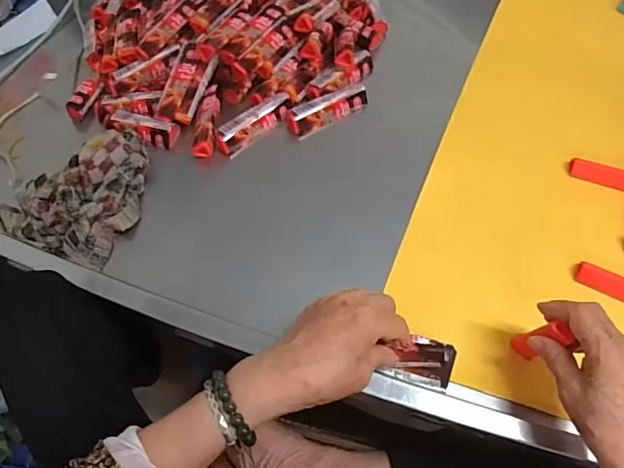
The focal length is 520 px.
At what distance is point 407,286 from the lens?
452 millimetres

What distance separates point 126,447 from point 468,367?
282 millimetres

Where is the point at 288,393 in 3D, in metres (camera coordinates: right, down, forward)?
(-0.017, 0.102, 0.326)

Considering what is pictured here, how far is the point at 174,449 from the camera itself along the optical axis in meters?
0.311

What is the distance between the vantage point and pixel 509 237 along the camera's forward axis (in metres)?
0.472

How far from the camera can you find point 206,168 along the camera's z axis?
0.521m

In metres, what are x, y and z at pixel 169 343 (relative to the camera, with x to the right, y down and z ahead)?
(-0.195, 0.136, 0.665)

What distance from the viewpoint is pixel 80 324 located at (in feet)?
1.359

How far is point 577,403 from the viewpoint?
0.306 m

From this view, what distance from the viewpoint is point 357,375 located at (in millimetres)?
341

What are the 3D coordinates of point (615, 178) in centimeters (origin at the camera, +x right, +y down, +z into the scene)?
(32.7, -7.4, 49.7)

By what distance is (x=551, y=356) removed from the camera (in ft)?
1.112

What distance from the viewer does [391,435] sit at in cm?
50.1
